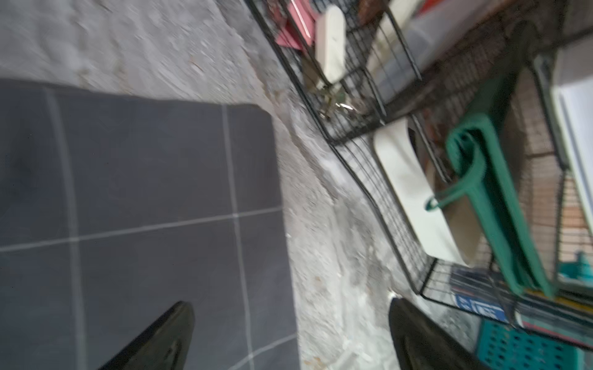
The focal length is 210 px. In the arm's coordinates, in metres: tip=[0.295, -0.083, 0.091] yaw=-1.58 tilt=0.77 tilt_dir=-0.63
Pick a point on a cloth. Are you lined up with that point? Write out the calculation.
Cloth: at (144, 192)
Where the gripper would land, going straight down: (241, 268)
Error right in the image ≈ -0.067 m
Error up in the image ≈ 0.053 m
Image right, in the arm's axes = (cos(yaw), sin(yaw)) = (cos(-1.58), sin(-1.58)) = (-0.009, -1.000)
Image up, in the arm's axes = (-sin(yaw), cos(yaw)) = (1.000, -0.009)
Move = error right * image right + error up * image up = -0.067 * (-0.009, -1.000) + 0.053 * (1.000, -0.009) = (0.054, 0.067) m
Target = tip + move = (0.295, -0.083) + (0.054, 0.067) = (0.349, -0.016) m
Length of the move = sqrt(0.054^2 + 0.067^2) = 0.086 m
Lined up (within 0.02 m)? 0.086 >= 0.02, so no
